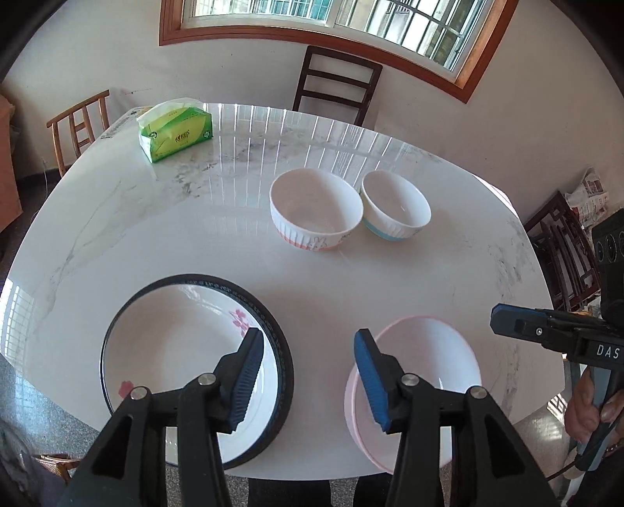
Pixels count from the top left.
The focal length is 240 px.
Give the pixel coordinates of the pink bowl.
<425, 367>
Pixel <261, 286> to pixel <389, 267>, how far? (in centimeters) Just the number.
17.8
